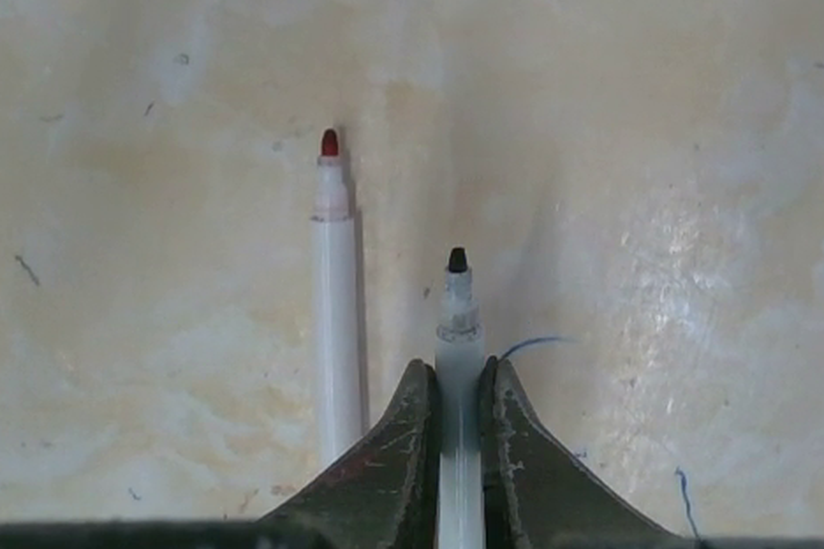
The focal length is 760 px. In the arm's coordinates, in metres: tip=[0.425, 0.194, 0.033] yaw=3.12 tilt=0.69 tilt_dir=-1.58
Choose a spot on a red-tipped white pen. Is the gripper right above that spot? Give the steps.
Red-tipped white pen: pixel (335, 245)
Going straight down, the gripper lands at: (469, 357)
Error right in the picture ≈ -0.028 m
Error up in the picture ≈ 0.025 m
Picture right, in the arm's axes = (cos(yaw), sin(yaw)) = (cos(3.12), sin(3.12)) = (-1.000, 0.022)
Picture up, in the arm's axes = (-sin(yaw), cos(yaw)) = (-0.022, -1.000)
Move = error right × picture right + error up × picture up = -0.028 × (-1.000, 0.022) + 0.025 × (-0.022, -1.000) = (0.027, -0.026) m
Goal = tip + move = (0.425, 0.194) + (0.027, -0.026) = (0.452, 0.168) m
Length of the move = √(0.027² + (-0.026)²) = 0.037 m
Lined up (within 0.02 m)? 0.037 ≥ 0.02, so no
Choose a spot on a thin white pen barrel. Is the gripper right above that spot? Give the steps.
Thin white pen barrel: pixel (458, 333)
Going straight down, the gripper lands at: (469, 357)
Error right in the picture ≈ -0.001 m
Error up in the picture ≈ 0.012 m
Picture right, in the arm's axes = (cos(yaw), sin(yaw)) = (cos(3.12), sin(3.12)) = (-1.000, 0.022)
Picture up, in the arm's axes = (-sin(yaw), cos(yaw)) = (-0.022, -1.000)
Move = error right × picture right + error up × picture up = -0.001 × (-1.000, 0.022) + 0.012 × (-0.022, -1.000) = (0.001, -0.012) m
Goal = tip + move = (0.425, 0.194) + (0.001, -0.012) = (0.426, 0.182) m
Length of the move = √(0.001² + (-0.012)²) = 0.012 m
Lined up (within 0.02 m)? 0.012 < 0.02, so yes
